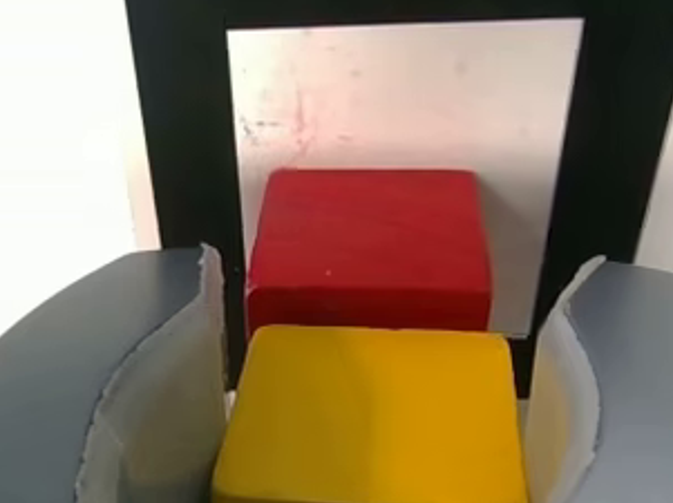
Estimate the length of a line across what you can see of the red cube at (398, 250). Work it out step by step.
Actual span: about 4.0 cm
Edges: (253, 250), (488, 250)
Span in the image = 488 - 253 = 235 px
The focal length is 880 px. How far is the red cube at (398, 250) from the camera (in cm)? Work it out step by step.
Depth = focal length * actual span / span in the image = 880 * 4.0 / 235 = 15.0 cm
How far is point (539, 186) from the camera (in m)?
0.167
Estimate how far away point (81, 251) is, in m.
0.192
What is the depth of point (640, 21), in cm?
14.5
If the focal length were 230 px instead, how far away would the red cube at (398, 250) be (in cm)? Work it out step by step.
Depth = focal length * actual span / span in the image = 230 * 4.0 / 235 = 3.9 cm
